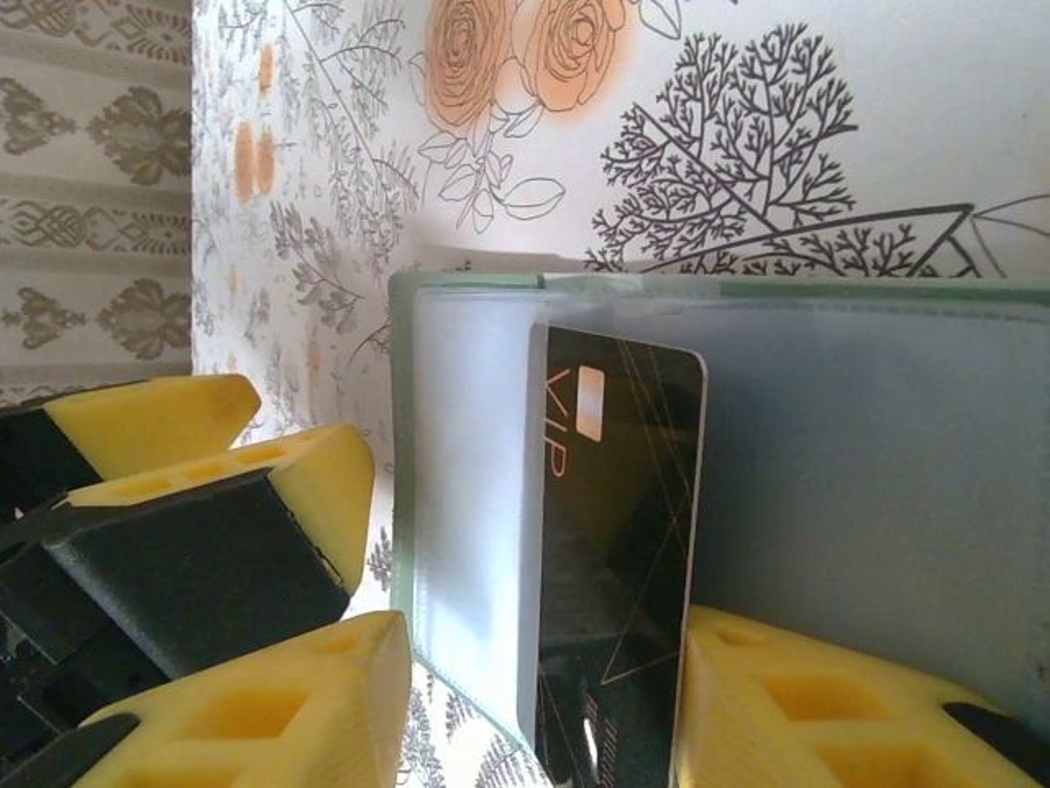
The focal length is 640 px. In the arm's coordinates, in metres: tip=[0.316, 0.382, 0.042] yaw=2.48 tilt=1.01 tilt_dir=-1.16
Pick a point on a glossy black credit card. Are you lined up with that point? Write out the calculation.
Glossy black credit card: at (617, 526)
Spot straight below the gripper: (600, 618)
Offset right in the picture ≈ 0.006 m
Offset up in the picture ≈ 0.016 m
Picture right, in the arm's axes = (cos(yaw), sin(yaw)) = (cos(2.48), sin(2.48)) = (-0.789, 0.614)
Picture up, in the arm's axes = (-sin(yaw), cos(yaw)) = (-0.614, -0.789)
Move = offset right * picture right + offset up * picture up = 0.006 * (-0.789, 0.614) + 0.016 * (-0.614, -0.789) = (-0.015, -0.009) m
Target = tip + move = (0.316, 0.382) + (-0.015, -0.009) = (0.301, 0.373) m
Distance to move = sqrt((-0.015)^2 + (-0.009)^2) = 0.017 m
Lined up (within 0.02 m)? 0.017 < 0.02, so yes
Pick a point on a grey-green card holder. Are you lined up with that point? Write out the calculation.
Grey-green card holder: at (886, 444)
Spot straight below the gripper: (600, 618)
Offset right in the picture ≈ 0.038 m
Offset up in the picture ≈ 0.029 m
Picture right, in the arm's axes = (cos(yaw), sin(yaw)) = (cos(2.48), sin(2.48)) = (-0.789, 0.614)
Picture up, in the arm's axes = (-sin(yaw), cos(yaw)) = (-0.614, -0.789)
Move = offset right * picture right + offset up * picture up = 0.038 * (-0.789, 0.614) + 0.029 * (-0.614, -0.789) = (-0.048, 0.000) m
Target = tip + move = (0.316, 0.382) + (-0.048, 0.000) = (0.268, 0.382) m
Distance to move = sqrt((-0.048)^2 + 0.000^2) = 0.048 m
Lined up (within 0.02 m)? 0.048 >= 0.02, so no
